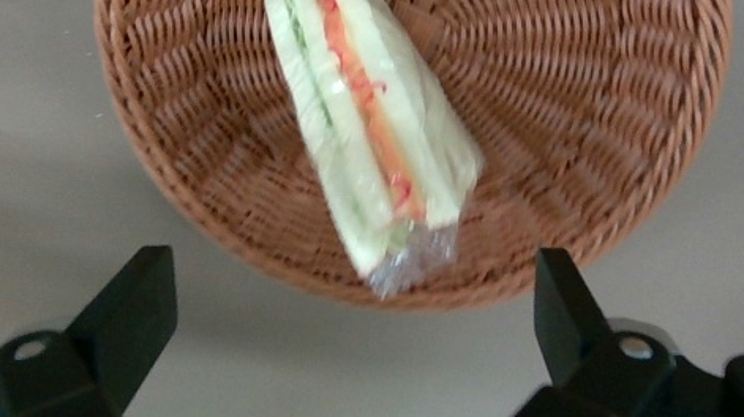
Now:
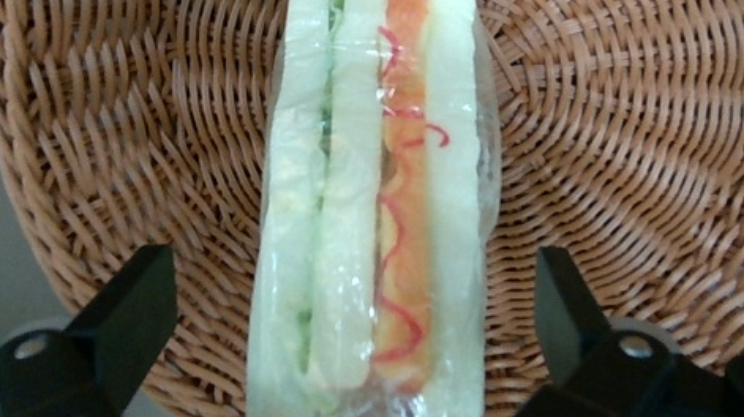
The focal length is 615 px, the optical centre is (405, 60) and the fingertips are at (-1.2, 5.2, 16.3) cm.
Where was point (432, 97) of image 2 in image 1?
[368, 68]
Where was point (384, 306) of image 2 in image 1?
[389, 184]
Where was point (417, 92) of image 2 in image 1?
[360, 70]
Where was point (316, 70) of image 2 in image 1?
[308, 86]
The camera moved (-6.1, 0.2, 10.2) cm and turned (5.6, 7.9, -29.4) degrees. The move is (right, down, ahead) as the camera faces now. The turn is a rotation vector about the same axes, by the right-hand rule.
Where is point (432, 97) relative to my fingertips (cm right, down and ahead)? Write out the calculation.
Same point in image 1: (368, 68)
Lens distortion: small
Corrected for the turn = (368, 68) rotated by (-5.6, -7.9, 29.4) degrees = (270, 85)
Shift in x = 270 - 432 = -162 px
Pixels from centre = 270 - 405 = -135 px
Depth = (focal length * move right - pixels from centre * move ahead) / shift = (615 * (-6.1) - (-135) * 10.2) / (-162) = (-3751.5 - (-1377)) / (-162) = -2374.5 / (-162) = 14.7 cm
Right of the camera = (x - centre x) * depth / focal length = (432 - 405) * 14.7 / 615 = 0.6 cm
Down from the camera = (y - centre y) * depth / focal length = (97 - 60) * 14.7 / 615 = 0.9 cm
From the fingertips = (right, down, depth) - fingertips = (0.6, 0.9, 14.7) - (-1.2, 5.2, 16.3) = (1.8, -4.3, -1.6) cm
If I closed now, would that point be between the fingertips? no
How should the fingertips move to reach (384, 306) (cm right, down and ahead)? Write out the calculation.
Same point in image 1: (389, 184)
Lens distortion: small
Corrected for the turn = (389, 184) rotated by (-5.6, -7.9, 29.4) degrees = (228, 202)
Shift in x = 228 - 384 = -156 px
Pixels from centre = 228 - 405 = -177 px
Depth = (focal length * move right - pixels from centre * move ahead) / shift = (615 * (-6.1) - (-177) * 10.2) / (-156) = (-3751.5 - (-1805.4)) / (-156) = -1946.1 / (-156) = 12.5 cm
Right of the camera = (x - centre x) * depth / focal length = (384 - 405) * 12.5 / 615 = -0.4 cm
Down from the camera = (y - centre y) * depth / focal length = (306 - 60) * 12.5 / 615 = 5.0 cm
From the fingertips = (right, down, depth) - fingertips = (-0.4, 5.0, 12.5) - (-1.2, 5.2, 16.3) = (0.8, -0.2, -3.8) cm
If I closed now, would that point be between the fingertips? maybe
